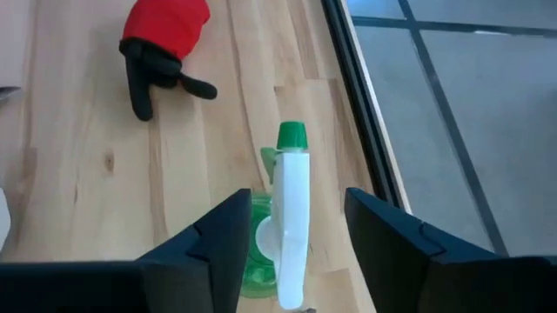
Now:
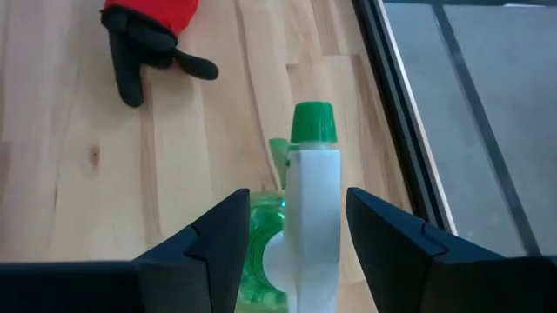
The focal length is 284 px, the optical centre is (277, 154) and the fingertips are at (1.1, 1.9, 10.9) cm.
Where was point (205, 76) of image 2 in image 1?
[205, 96]
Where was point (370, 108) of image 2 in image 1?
[345, 125]
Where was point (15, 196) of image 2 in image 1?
[41, 196]
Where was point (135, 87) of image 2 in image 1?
[146, 104]
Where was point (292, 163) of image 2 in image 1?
[278, 164]
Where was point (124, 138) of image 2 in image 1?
[135, 148]
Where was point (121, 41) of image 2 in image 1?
[135, 66]
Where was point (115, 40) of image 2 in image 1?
[130, 65]
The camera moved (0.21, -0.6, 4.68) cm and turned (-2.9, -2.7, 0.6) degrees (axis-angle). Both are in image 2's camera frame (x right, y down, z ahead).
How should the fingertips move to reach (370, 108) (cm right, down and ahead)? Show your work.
Same point in image 1: (345, 125)
Lens distortion: small, but there's too little parallax to triangulate reliably
Depth by eye ≈ 29.5 cm
Right of the camera = (x − centre x) × depth / focal length = (370 − 277) × 29.5 / 284 = 9.7 cm
Down from the camera = (y − centre y) × depth / focal length = (108 − 154) × 29.5 / 284 = -4.8 cm
From the fingertips = (right, down, depth) − fingertips = (9.7, -4.8, 29.5) − (1.1, 1.9, 10.9) = (8.6, -6.7, 18.6) cm
Between the fingers? no
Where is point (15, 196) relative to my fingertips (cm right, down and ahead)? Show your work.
Same point in image 1: (41, 196)
Lens distortion: small
Corrected for the turn = (41, 196) rotated by (2.9, 2.7, -0.6) degrees = (64, 182)
Parallax in x = 64 − 15 = 49 px
Pixels from centre = 64 − 277 = -213 px
Depth = (focal length × move right − pixels from centre × move ahead) / parallax = (284 × 0.21 − (-213) × 4.68) / 49 = (59.64 − (-996.84)) / 49 = 1056.48 / 49 = 21.6 cm
Right of the camera ≈ -20.3 cm
Down from the camera ≈ 3.3 cm
From the fingertips = (right, down, depth) − fingertips = (-20.3, 3.3, 21.6) − (1.1, 1.9, 10.9) = (-21.4, 1.4, 10.7) cm
Between the fingers? no
